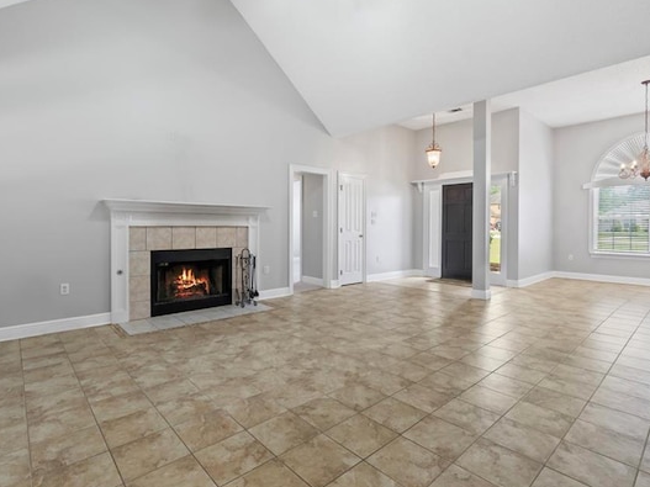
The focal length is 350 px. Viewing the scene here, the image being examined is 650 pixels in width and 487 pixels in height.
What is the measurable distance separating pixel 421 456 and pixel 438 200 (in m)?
6.95

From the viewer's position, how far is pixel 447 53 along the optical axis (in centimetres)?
397

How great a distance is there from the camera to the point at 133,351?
125 inches

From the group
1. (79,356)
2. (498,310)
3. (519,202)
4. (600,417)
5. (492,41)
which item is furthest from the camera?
(519,202)

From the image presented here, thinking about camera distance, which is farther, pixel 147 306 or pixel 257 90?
pixel 257 90

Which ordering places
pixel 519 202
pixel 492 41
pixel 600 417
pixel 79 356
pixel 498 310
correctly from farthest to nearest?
pixel 519 202 > pixel 498 310 > pixel 492 41 > pixel 79 356 > pixel 600 417

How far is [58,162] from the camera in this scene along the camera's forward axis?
3.72 metres

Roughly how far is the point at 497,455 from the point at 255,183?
14.7 ft

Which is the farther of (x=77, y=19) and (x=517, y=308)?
(x=517, y=308)

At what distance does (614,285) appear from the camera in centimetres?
697

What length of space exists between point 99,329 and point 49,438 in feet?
7.25

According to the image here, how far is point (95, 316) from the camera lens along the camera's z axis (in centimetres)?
398

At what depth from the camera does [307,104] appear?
19.2 feet

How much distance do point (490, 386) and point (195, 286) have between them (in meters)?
3.83

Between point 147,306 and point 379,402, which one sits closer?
point 379,402

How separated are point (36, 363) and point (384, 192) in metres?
6.25

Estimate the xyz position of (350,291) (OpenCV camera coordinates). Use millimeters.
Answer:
(446, 839, 6170)

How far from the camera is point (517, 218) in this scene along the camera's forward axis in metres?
6.64

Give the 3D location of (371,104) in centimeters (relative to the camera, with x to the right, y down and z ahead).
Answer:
(68, -203, 517)

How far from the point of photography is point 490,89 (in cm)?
417

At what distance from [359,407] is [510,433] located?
0.84 m

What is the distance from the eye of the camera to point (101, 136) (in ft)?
13.0

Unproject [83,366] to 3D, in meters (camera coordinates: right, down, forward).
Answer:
(-1.95, 1.00, 2.84)
